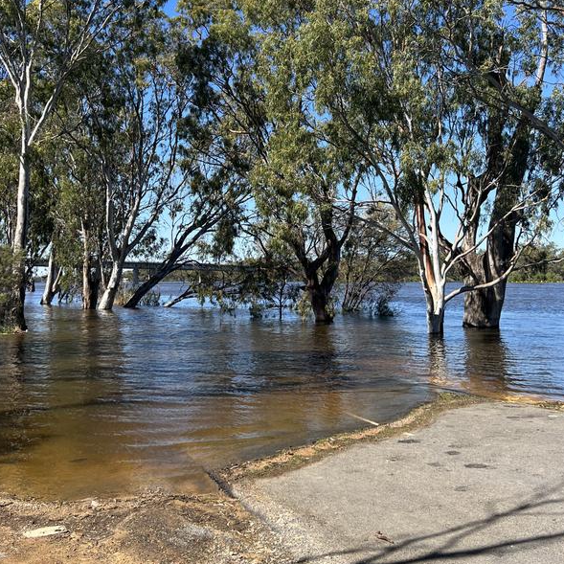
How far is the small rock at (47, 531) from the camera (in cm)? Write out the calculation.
Edge pixels: (23, 536), (66, 528)
Actual size ≈ 34.9 cm
Apparent size = sqrt((66 - 23)^2 + (536 - 528)^2) = 44 px
Focal length ≈ 660 px
Distance = focal length * actual size / apparent size = 660 * 34.9 / 44 = 523.5 cm
